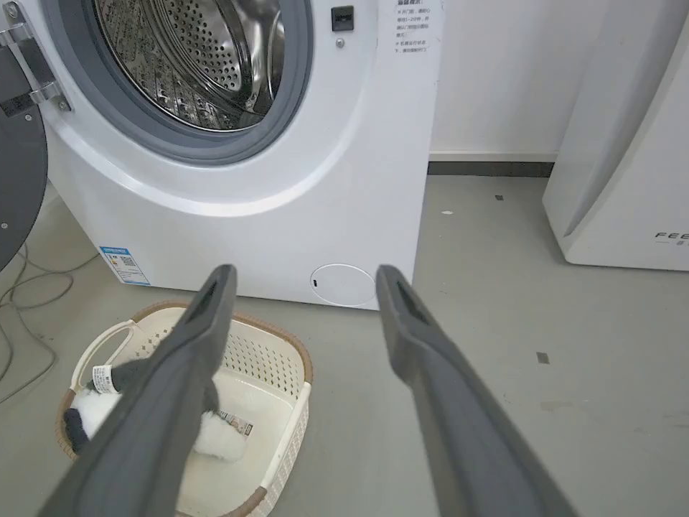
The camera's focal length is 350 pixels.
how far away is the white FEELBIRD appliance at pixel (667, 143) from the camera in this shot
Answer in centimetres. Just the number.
53.2
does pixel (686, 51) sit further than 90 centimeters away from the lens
no
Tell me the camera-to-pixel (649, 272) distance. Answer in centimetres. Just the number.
72.2
